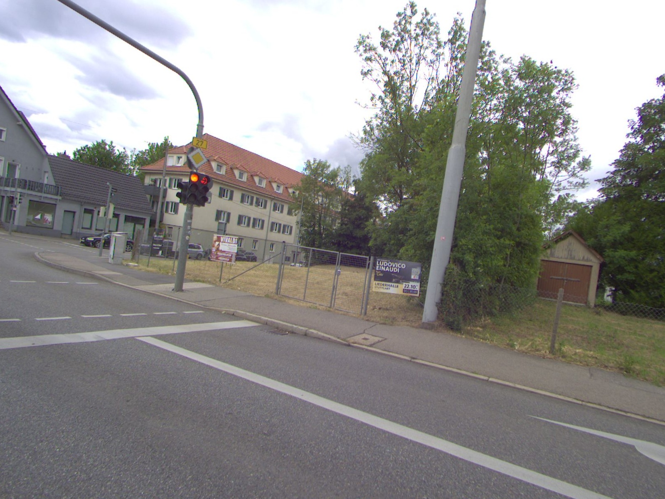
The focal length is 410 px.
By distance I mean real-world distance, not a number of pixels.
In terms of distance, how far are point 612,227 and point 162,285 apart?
2093 cm

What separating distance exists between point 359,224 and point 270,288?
33.8m

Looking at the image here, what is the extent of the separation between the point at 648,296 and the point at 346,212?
30485mm

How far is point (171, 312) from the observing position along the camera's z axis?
858 centimetres

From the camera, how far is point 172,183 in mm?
50929

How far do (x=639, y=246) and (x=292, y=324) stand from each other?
19.3 m

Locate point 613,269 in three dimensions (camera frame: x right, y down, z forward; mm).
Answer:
(13895, 954, 19814)

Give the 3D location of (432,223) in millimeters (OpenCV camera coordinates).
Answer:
(2690, -668, 10965)

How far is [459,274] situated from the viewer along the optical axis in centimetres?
954

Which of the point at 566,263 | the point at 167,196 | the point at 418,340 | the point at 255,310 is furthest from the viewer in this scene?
the point at 167,196

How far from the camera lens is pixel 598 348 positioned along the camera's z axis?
924 centimetres

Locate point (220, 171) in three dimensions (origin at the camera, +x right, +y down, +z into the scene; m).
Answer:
(-14.38, -9.63, 53.39)

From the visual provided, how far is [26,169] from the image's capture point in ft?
127

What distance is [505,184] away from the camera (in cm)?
1238

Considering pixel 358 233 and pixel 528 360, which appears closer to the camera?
pixel 528 360

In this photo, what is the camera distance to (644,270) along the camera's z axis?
19.2m

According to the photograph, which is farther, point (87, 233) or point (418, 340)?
point (87, 233)

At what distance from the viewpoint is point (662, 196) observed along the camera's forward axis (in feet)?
68.5

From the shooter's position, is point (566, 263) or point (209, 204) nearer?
point (209, 204)

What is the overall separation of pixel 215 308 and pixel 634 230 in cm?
2063

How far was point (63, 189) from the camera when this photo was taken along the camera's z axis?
38.3 meters

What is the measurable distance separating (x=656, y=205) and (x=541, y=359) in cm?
1799

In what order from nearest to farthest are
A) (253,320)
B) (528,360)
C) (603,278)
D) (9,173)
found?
(528,360), (253,320), (603,278), (9,173)
